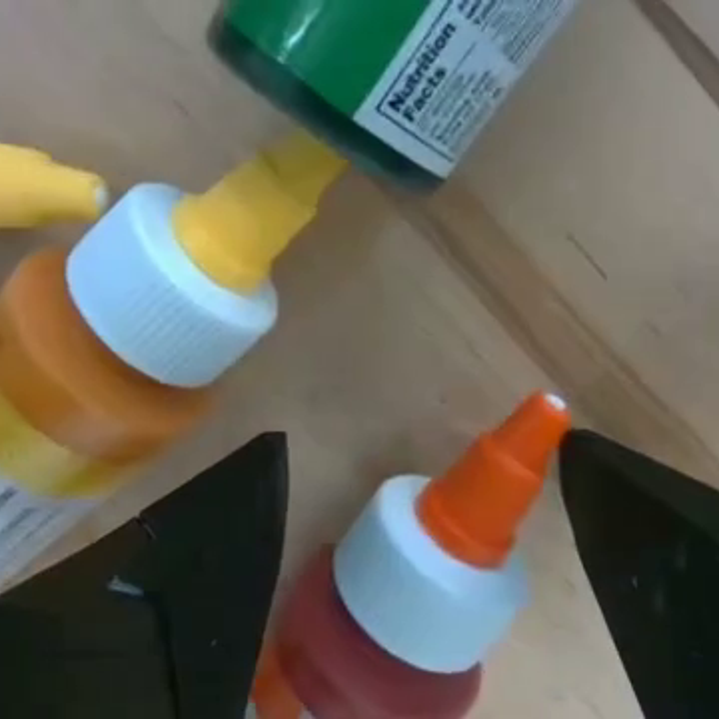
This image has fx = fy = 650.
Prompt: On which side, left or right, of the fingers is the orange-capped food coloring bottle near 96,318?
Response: Left, I think.

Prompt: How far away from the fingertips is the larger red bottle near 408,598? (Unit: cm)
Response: About 2.4 cm.

